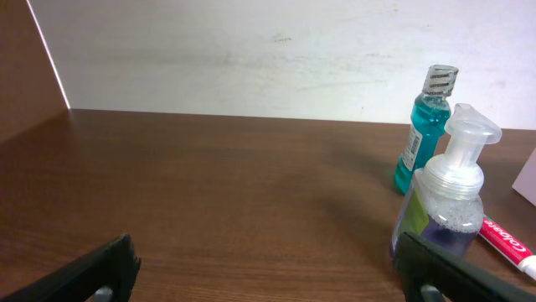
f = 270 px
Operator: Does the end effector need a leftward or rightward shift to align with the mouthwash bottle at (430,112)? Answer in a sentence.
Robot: To reach the mouthwash bottle at (430,112), the hand has to go right.
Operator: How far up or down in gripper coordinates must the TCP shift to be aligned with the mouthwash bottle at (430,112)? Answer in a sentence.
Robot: The up/down offset of the mouthwash bottle at (430,112) from the tool axis, in the end effector's frame, is 3.2 centimeters down.
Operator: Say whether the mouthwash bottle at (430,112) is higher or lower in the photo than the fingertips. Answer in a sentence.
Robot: The mouthwash bottle at (430,112) is higher in the photo.
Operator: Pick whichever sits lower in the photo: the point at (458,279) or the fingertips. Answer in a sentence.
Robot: In the photo, the point at (458,279) appears lower than the fingertips.
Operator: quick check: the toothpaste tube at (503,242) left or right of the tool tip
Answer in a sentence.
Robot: Measured against the claw, the toothpaste tube at (503,242) lies right.
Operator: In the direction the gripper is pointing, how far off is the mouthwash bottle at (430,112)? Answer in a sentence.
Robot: The forward offset of the mouthwash bottle at (430,112) from the gripper's fingertips along the gripper's pointing direction is 25.0 centimeters.
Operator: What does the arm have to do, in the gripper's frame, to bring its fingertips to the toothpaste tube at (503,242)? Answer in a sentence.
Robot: In the tool frame, the offset from the fingertips to the toothpaste tube at (503,242) is 26.1 centimeters right, 14.9 centimeters down and 15.4 centimeters forward.
